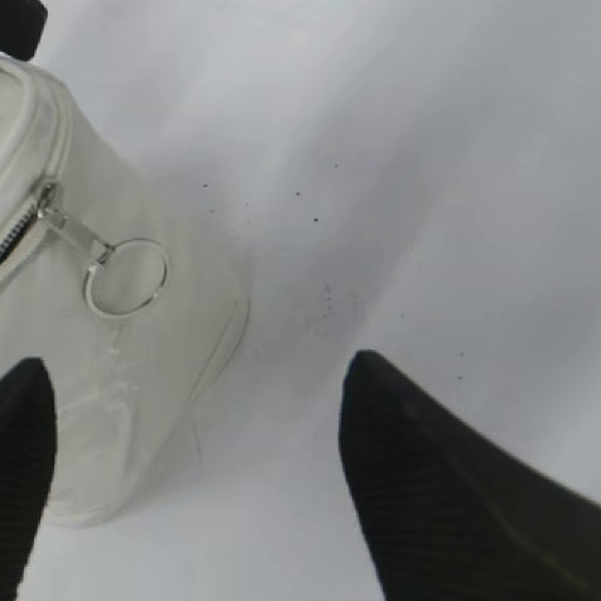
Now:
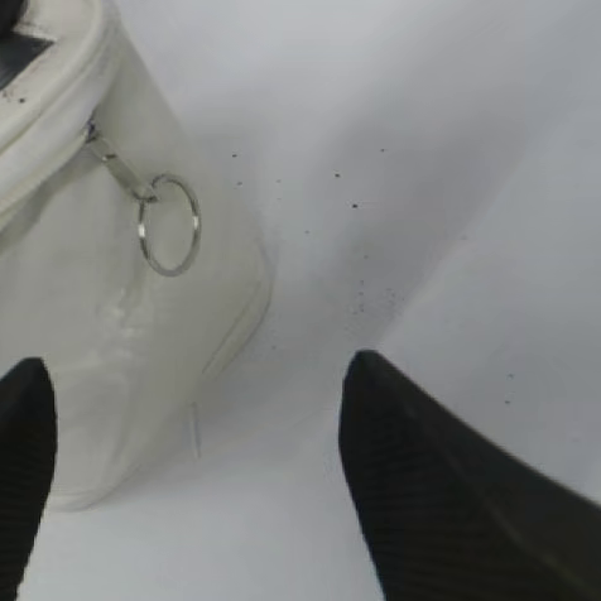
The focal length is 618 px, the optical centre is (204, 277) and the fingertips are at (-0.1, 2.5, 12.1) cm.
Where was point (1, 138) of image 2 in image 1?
out of view
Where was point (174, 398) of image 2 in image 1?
[172, 414]
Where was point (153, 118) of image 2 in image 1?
[102, 177]
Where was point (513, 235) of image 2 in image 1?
[460, 231]
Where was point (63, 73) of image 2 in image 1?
[0, 157]
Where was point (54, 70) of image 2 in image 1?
out of view
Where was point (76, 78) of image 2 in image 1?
[11, 160]
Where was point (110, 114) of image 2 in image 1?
[57, 183]
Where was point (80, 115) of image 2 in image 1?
[19, 193]
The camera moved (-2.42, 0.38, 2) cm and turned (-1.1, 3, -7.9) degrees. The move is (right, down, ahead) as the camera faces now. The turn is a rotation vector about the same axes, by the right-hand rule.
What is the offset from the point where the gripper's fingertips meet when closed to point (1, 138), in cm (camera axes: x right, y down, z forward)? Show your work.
Same point in image 1: out of view, so can't triangulate
Depth ≈ 13.7 cm
Right of the camera = (x − centre x) × depth / focal length = (1 − 204) × 13.7 / 618 = -4.5 cm
Down from the camera = (y − centre y) × depth / focal length = (138 − 277) × 13.7 / 618 = -3.1 cm
From the fingertips = (right, down, depth) − fingertips = (-4.5, -3.1, 13.7) − (-0.1, 2.5, 12.1) = (-4.4, -5.6, 1.6) cm
Between the fingers? no
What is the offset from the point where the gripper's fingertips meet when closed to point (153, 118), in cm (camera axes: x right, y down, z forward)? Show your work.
Same point in image 1: (102, 177)
Lens distortion: small
With the camera's turn undone = (102, 177) rotated by (1.1, -3, 7.9) degrees = (84, 148)
Parallax in x = 84 − 153 = -69 px
Pixels from centre = 84 − 204 = -120 px
Depth = (focal length × move right − pixels from centre × move ahead) / parallax = (618 × (-2.42) − (-120) × 2) / (-69) = (-1495.56 − (-240)) / (-69) = -1255.56 / (-69) = 18.2 cm
Right of the camera = (x − centre x) × depth / focal length = (153 − 204) × 18.2 / 618 = -1.5 cm
Down from the camera = (y − centre y) × depth / focal length = (118 − 277) × 18.2 / 618 = -4.7 cm
From the fingertips = (right, down, depth) − fingertips = (-1.5, -4.7, 18.2) − (-0.1, 2.5, 12.1) = (-1.4, -7.2, 6.1) cm
Between the fingers? no
